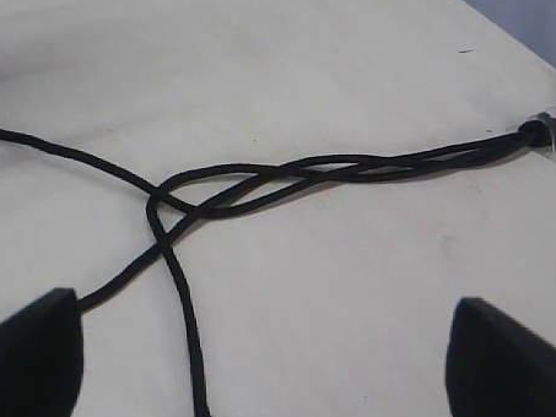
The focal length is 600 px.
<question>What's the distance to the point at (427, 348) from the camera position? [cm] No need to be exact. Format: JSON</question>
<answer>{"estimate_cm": 37}</answer>
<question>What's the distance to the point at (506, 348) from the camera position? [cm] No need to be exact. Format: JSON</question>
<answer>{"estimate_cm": 10}</answer>
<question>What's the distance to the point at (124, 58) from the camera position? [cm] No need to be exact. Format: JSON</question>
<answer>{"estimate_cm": 47}</answer>
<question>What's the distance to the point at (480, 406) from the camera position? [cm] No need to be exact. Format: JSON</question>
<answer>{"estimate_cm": 11}</answer>
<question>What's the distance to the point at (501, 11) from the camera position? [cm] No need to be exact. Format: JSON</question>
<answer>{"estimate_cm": 91}</answer>
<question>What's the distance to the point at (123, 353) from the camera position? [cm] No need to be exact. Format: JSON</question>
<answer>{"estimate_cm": 32}</answer>
